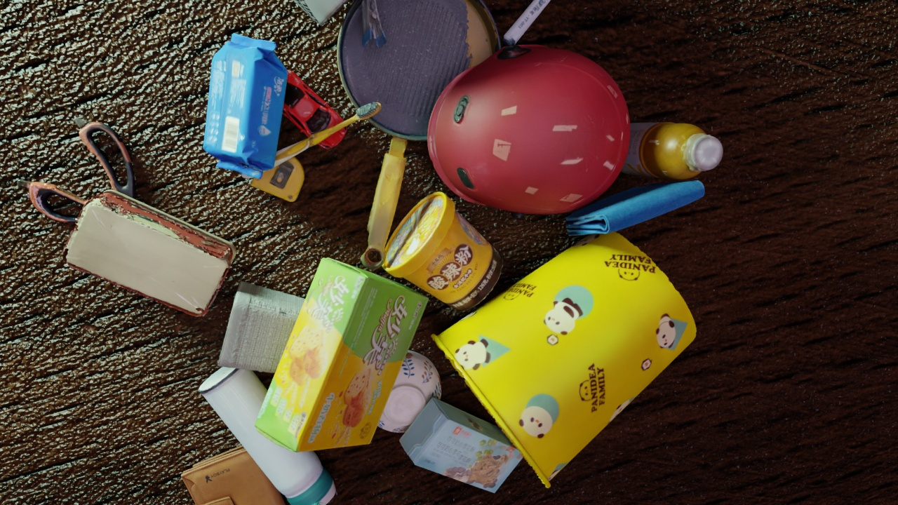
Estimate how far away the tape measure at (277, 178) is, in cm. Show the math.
Opposite edges: (252, 186), (299, 161)
Actual span ≈ 6.6 cm
Apparent span = √((299 − 252)² + (186 − 161)²) = 53 px
Focal length ≈ 640 px
Distance from the camera = focal length × actual span ÷ apparent span = 640 × 6.6 ÷ 53 = 79.7 cm
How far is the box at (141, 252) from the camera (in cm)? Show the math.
Opposite edges: (77, 220), (223, 281)
Actual span ≈ 18.4 cm
Apparent span = √((223 − 77)² + (281 − 220)²) = 158 px
Distance from the camera = focal length × actual span ÷ apparent span = 640 × 18.4 ÷ 158 = 74.5 cm
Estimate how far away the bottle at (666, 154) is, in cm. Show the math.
Opposite edges: (629, 145), (722, 156)
Actual span ≈ 11.3 cm
Apparent span = √((722 − 629)² + (156 − 145)²) = 94 px
Distance from the camera = focal length × actual span ÷ apparent span = 640 × 11.3 ÷ 94 = 76.9 cm
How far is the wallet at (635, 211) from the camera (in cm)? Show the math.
Opposite edges: (567, 230), (701, 182)
Actual span ≈ 16.8 cm
Apparent span = √((701 − 567)² + (230 − 182)²) = 142 px
Distance from the camera = focal length × actual span ÷ apparent span = 640 × 16.8 ÷ 142 = 75.7 cm
